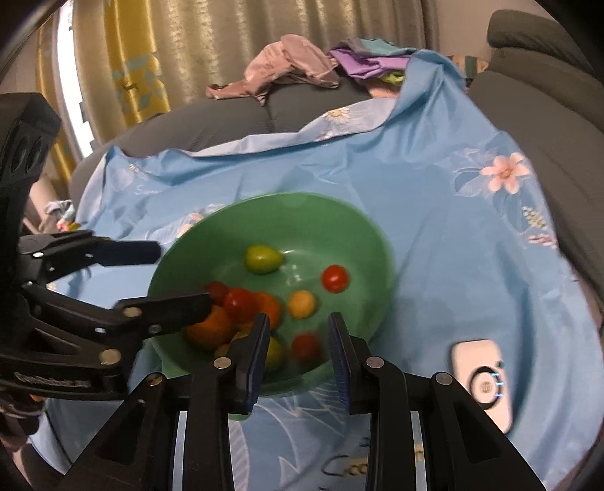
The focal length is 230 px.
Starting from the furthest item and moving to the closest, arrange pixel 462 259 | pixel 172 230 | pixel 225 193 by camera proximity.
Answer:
1. pixel 225 193
2. pixel 172 230
3. pixel 462 259

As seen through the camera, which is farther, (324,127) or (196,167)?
(196,167)

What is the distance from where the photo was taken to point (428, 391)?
0.211ft

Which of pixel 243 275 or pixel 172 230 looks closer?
pixel 243 275

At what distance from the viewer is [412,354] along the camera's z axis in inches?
7.10

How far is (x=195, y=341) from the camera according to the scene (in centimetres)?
17.8

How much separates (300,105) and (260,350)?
0.59m

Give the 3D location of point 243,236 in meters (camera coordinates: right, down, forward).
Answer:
(-0.067, -0.027, 0.263)

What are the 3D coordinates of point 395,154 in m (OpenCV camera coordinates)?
(0.216, -0.238, 0.461)

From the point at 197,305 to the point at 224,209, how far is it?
0.16 meters

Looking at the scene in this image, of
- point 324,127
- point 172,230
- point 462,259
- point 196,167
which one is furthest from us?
point 196,167

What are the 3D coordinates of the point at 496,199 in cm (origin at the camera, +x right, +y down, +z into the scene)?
(36.3, -11.1, 30.7)

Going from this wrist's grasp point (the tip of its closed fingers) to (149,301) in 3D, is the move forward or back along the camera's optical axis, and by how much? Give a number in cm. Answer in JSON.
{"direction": "back", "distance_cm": 4.4}

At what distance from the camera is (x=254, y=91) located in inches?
18.86

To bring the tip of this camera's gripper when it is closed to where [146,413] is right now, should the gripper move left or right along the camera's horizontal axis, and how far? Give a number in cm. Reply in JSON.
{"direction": "left", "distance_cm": 4.8}

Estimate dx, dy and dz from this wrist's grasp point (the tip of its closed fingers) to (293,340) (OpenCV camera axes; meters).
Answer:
(-0.007, 0.034, 0.066)

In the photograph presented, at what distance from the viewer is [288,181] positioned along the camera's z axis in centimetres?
38.7

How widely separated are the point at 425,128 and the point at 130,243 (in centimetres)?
59.3

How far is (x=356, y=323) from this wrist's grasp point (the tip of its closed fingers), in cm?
8.5

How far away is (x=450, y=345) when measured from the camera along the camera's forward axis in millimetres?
178

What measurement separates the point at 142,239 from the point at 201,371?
0.35 meters

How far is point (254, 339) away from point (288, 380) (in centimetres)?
3.5

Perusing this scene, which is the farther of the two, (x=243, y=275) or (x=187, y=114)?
(x=187, y=114)

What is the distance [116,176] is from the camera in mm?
485

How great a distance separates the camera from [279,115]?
0.51 m

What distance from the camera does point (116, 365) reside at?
0.05 m

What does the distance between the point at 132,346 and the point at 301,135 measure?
1.733ft
